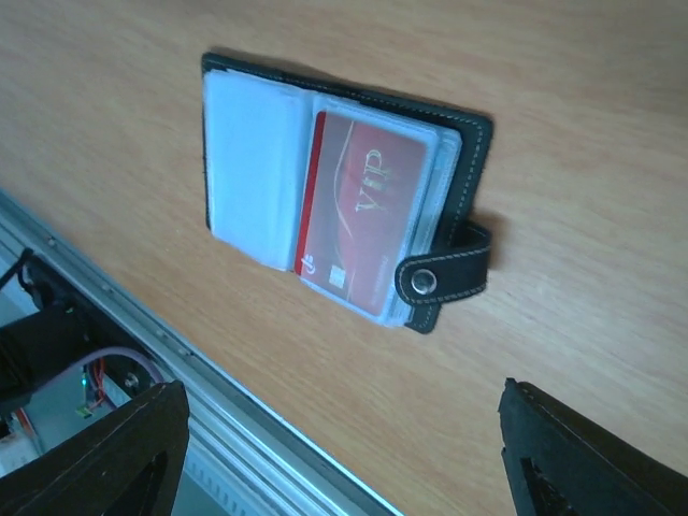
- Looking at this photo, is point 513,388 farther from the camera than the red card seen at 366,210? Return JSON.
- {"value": false}
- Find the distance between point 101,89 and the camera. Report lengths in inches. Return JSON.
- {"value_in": 11.4}
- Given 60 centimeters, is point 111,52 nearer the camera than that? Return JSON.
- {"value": true}
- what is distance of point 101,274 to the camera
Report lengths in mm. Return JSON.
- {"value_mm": 390}
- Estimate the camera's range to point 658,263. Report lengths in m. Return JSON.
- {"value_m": 0.145}
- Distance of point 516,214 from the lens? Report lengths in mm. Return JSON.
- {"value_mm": 166}
